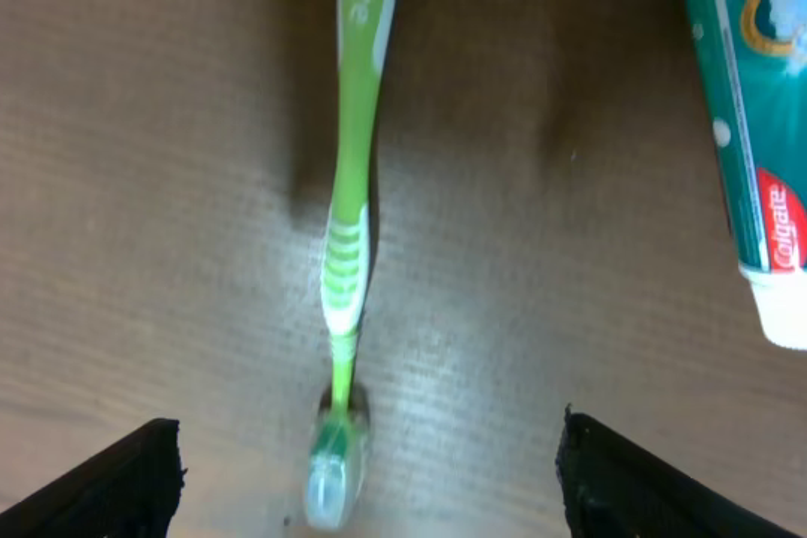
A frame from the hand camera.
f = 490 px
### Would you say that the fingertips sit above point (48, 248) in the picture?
No.

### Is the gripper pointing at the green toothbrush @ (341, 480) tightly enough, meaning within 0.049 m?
no

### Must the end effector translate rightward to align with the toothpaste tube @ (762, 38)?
yes

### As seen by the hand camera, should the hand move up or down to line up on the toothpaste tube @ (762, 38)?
Camera frame says up.

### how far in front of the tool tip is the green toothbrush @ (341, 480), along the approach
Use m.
Roughly 0.043 m.

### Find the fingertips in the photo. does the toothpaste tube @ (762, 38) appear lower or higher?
In the photo, the toothpaste tube @ (762, 38) appears higher than the fingertips.

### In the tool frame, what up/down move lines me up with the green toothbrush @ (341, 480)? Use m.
Move 0.062 m down.

